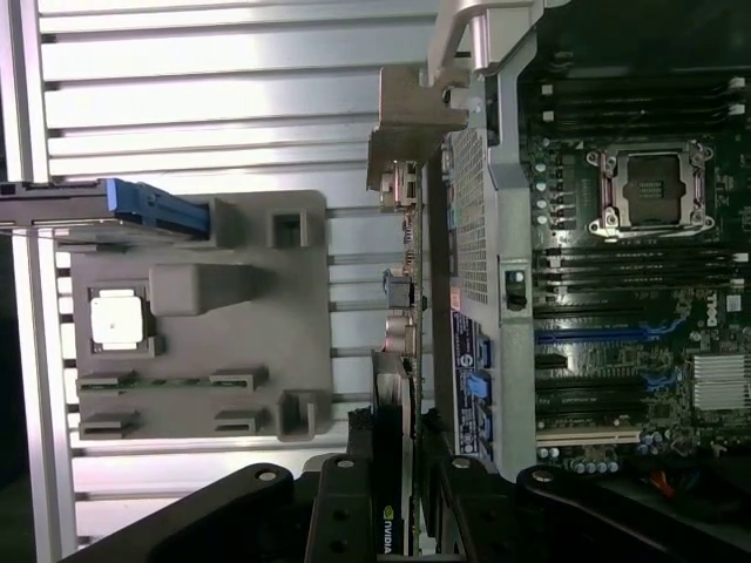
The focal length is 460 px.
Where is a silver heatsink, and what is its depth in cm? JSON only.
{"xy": [721, 374], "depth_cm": 37.0}
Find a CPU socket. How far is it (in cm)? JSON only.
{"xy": [653, 182], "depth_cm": 36.7}
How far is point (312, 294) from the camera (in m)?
0.390
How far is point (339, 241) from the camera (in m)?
0.394
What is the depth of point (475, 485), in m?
0.097
